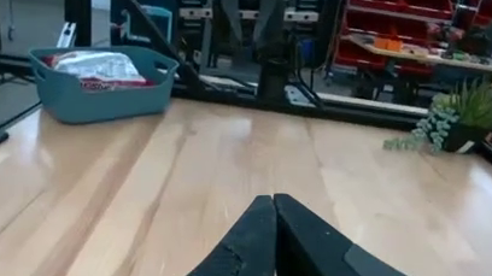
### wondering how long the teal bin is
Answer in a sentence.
It comes to about 19.5 centimetres.

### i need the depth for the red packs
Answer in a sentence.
Its depth is about 56.2 centimetres.

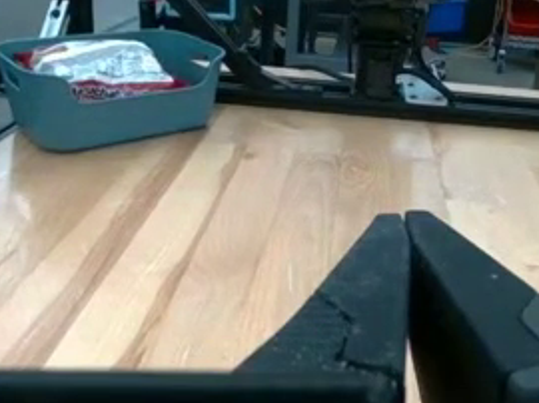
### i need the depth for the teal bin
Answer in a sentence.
Its depth is about 58.8 centimetres.

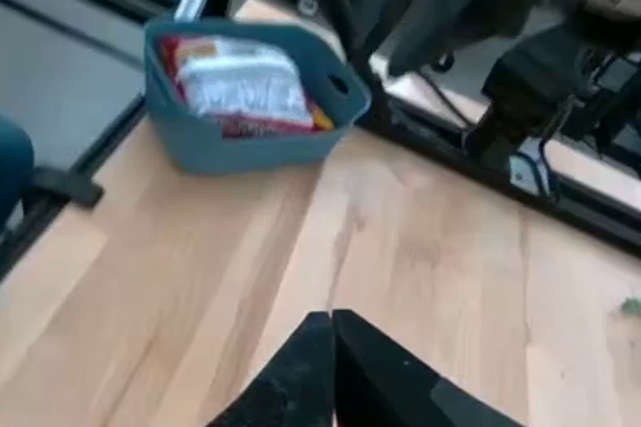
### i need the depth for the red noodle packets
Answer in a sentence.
Its depth is about 47.3 centimetres.

